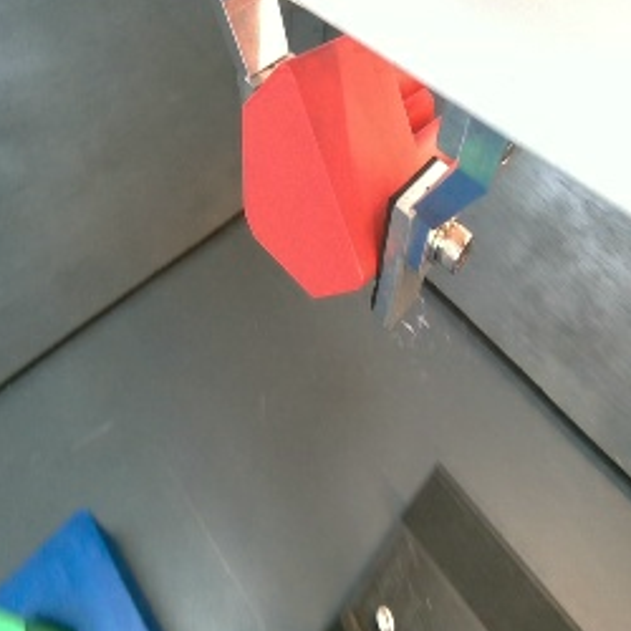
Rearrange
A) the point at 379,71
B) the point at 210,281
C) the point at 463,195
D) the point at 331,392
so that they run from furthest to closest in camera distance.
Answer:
1. the point at 210,281
2. the point at 331,392
3. the point at 379,71
4. the point at 463,195

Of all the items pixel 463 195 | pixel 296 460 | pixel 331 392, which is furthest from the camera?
pixel 331 392

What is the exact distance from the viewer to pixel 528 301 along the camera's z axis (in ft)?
1.097

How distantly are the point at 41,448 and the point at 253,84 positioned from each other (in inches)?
10.04

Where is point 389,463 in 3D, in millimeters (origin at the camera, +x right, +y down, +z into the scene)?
(56, 83, 298)

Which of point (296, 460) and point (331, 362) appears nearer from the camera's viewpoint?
point (296, 460)

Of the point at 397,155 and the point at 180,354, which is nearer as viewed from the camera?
the point at 397,155

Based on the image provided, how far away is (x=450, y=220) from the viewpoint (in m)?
0.117

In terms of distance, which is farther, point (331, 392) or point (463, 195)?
point (331, 392)

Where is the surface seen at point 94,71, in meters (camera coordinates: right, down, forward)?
(-0.174, -0.144, 0.304)

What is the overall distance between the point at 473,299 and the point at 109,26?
0.347 metres

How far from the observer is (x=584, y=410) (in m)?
0.315

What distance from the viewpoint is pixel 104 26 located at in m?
0.306

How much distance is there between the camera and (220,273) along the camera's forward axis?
0.361m

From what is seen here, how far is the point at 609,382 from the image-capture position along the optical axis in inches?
12.17

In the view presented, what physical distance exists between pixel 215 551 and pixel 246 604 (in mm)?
32

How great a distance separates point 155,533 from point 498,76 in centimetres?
27.4

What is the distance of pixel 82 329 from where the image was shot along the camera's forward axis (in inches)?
12.62

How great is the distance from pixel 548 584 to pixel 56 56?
1.488 ft

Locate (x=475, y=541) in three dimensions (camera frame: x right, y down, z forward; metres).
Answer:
(0.101, 0.107, 0.249)

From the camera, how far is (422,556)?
26.3 cm

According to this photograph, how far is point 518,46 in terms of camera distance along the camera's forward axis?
0.203 ft

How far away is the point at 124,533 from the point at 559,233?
36.9 centimetres
